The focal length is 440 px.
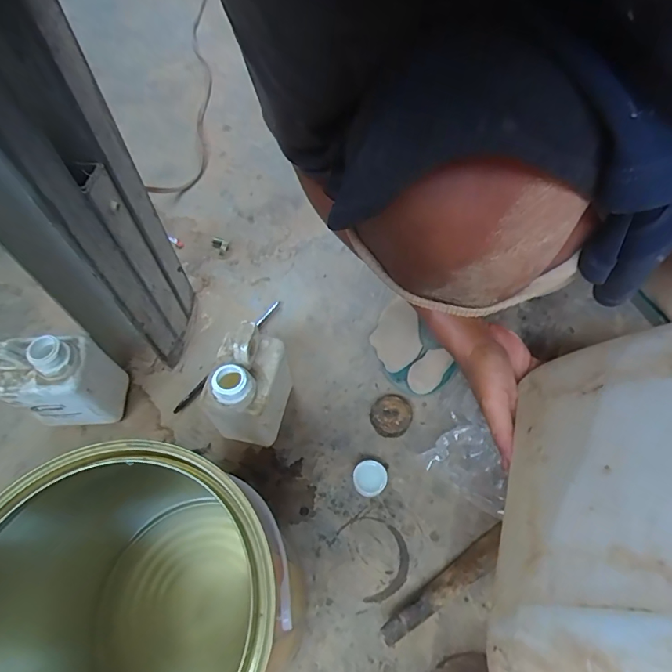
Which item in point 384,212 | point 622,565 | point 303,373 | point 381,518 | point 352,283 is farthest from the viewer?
point 352,283

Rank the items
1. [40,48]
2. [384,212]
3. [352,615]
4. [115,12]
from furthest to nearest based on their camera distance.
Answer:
[115,12] → [352,615] → [40,48] → [384,212]

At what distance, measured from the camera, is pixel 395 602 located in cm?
40.7

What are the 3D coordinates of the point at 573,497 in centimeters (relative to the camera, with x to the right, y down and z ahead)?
(15.0, 10.2, 27.5)

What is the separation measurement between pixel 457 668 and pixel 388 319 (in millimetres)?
352

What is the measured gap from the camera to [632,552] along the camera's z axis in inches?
9.04

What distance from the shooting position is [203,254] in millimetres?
623

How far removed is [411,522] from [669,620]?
0.264 meters

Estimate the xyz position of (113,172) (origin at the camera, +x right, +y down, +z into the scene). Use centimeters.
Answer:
(-18.2, -13.4, 37.0)

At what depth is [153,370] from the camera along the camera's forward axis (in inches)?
20.89

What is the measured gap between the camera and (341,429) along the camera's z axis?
0.495m

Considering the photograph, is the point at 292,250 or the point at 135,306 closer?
the point at 135,306

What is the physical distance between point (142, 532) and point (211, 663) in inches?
5.02

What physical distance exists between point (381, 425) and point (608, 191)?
0.365 m

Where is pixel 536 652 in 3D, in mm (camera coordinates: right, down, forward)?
(109, 173, 233)

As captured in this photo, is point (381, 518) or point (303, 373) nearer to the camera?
point (381, 518)

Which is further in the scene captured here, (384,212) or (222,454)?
(222,454)

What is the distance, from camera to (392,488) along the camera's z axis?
1.509 ft

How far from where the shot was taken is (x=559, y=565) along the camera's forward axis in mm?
251

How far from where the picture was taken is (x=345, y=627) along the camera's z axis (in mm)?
397

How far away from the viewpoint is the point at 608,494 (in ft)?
0.853

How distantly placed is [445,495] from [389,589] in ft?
0.351

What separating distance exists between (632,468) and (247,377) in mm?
291
